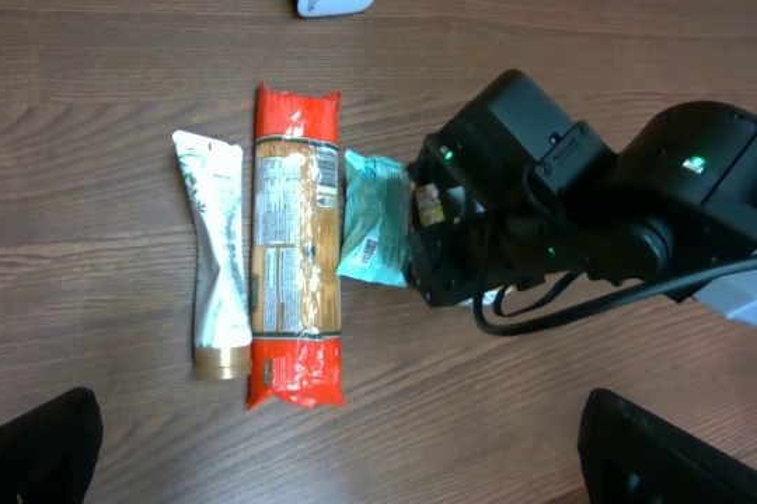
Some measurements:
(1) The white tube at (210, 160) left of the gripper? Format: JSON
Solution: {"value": true}
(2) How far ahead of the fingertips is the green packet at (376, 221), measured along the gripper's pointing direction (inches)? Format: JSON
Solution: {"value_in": 13}
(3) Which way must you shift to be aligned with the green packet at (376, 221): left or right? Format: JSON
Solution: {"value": "right"}
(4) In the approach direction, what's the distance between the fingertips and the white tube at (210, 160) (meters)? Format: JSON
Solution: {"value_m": 0.32}
